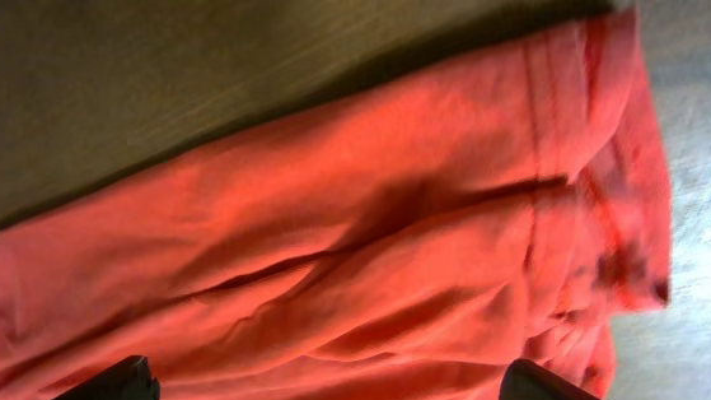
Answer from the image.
- is it lined up with the red cloth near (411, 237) within 2 cm or not
A: Yes B: No
- B: No
- how far in front of the tool tip is the red cloth, along the approach
A: 7 cm B: 4 cm
- A: 7 cm
